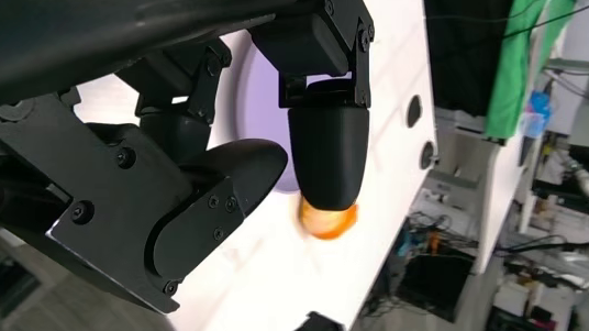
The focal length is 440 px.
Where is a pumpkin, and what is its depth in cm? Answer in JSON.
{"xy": [325, 221], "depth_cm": 48.8}
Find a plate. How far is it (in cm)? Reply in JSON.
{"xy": [246, 88], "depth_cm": 35.5}
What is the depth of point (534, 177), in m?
2.700
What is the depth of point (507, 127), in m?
1.059
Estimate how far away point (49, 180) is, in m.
0.067
